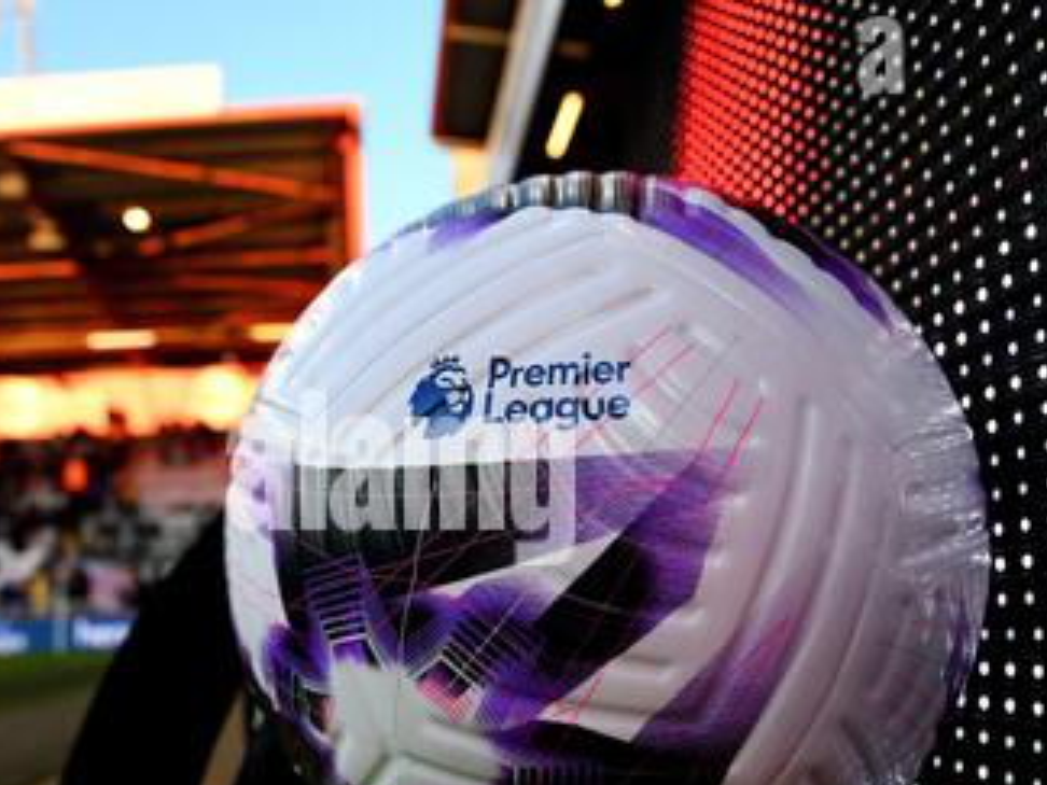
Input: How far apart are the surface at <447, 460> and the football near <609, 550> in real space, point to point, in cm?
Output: Approximately 5.3 cm
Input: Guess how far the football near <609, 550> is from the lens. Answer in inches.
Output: Approximately 17.9 in
